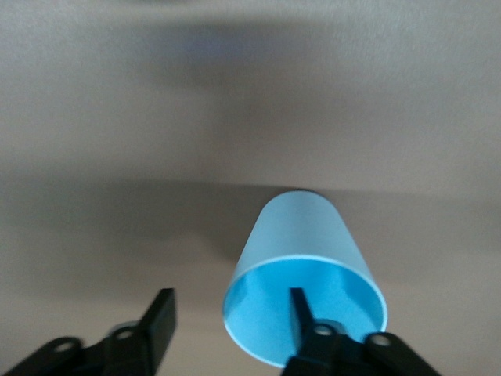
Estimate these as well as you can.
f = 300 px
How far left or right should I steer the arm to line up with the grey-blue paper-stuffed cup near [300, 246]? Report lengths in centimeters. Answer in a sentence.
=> Laterally, the grey-blue paper-stuffed cup near [300, 246] lies away from the gripper tips by 3.2 centimeters right.
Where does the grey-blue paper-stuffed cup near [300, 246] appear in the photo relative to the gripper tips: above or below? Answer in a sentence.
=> In the photo, the grey-blue paper-stuffed cup near [300, 246] is above the gripper tips.
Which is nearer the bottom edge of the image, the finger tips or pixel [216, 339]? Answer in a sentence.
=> Pixel [216, 339] is closer to the bottom edge than the finger tips.
